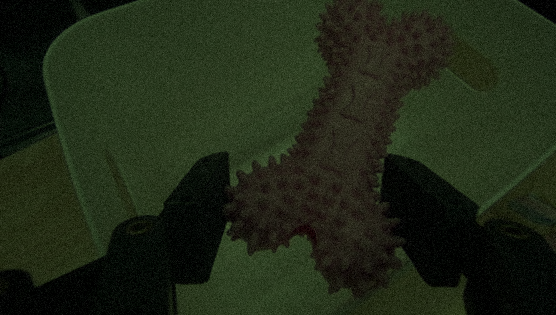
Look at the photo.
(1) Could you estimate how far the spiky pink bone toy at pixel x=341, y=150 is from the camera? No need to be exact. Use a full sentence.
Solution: The camera is separated from the spiky pink bone toy at pixel x=341, y=150 by 8 centimeters.
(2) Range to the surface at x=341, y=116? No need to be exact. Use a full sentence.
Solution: In this image, the depth of the surface at x=341, y=116 is roughly 8 centimeters.
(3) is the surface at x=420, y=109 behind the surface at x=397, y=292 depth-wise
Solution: yes
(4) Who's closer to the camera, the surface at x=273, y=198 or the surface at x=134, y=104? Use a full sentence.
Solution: Between the surface at x=273, y=198 and the surface at x=134, y=104, the lens is nearest to the surface at x=273, y=198.
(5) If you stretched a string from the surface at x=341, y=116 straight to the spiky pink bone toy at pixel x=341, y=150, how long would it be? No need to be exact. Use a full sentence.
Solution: Taking depth into account, the surface at x=341, y=116 and the spiky pink bone toy at pixel x=341, y=150 are 1 centimeter apart.
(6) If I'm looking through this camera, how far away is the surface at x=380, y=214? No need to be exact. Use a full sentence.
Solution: From where the picture was taken, the surface at x=380, y=214 is about 8 centimeters away.
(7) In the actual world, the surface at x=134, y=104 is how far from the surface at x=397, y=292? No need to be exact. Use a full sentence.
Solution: The straight-line distance between the surface at x=134, y=104 and the surface at x=397, y=292 is 24 centimeters.
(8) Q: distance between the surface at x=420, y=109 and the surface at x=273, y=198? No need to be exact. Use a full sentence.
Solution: The surface at x=420, y=109 and the surface at x=273, y=198 are 24 centimeters apart.
